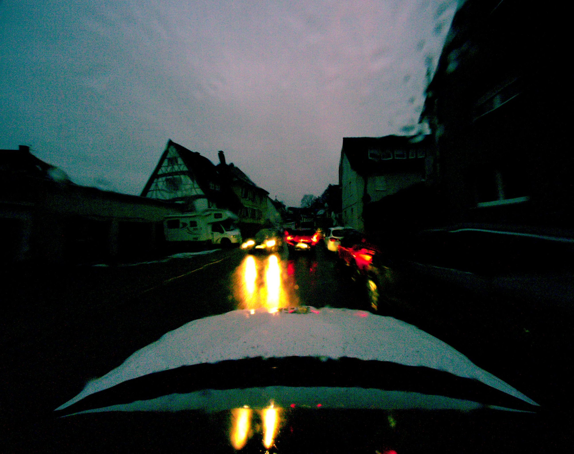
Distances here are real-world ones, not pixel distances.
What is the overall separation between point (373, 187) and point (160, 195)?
22068 millimetres

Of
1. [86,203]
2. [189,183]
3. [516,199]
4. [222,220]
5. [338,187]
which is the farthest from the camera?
[338,187]

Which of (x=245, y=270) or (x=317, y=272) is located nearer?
(x=317, y=272)

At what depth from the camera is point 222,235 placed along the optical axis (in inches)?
639

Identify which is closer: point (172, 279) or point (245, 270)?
point (172, 279)

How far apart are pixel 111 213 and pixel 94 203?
3.75ft

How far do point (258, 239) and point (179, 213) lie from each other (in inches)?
298

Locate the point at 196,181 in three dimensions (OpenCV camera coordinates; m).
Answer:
(-9.92, -4.53, 22.48)

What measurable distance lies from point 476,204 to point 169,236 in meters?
18.3

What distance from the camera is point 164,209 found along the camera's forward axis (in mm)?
17703

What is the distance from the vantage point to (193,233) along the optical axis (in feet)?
53.0

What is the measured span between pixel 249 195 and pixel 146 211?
17.6m

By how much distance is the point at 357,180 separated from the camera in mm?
19881

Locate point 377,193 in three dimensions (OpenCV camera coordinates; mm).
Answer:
(7924, -2944, 19775)

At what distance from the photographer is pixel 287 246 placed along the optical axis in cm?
1177

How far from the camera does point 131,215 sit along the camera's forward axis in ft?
47.5

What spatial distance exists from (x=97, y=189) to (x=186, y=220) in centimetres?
548

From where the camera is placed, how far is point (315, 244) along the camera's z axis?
11.7 m

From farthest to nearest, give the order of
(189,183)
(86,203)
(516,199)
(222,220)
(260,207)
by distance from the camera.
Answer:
1. (260,207)
2. (189,183)
3. (222,220)
4. (86,203)
5. (516,199)

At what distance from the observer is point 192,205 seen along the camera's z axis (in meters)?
22.5

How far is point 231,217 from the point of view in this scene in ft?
55.0

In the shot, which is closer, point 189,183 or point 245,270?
point 245,270

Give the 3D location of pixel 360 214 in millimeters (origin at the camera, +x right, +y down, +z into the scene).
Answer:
(6428, -1003, 19851)
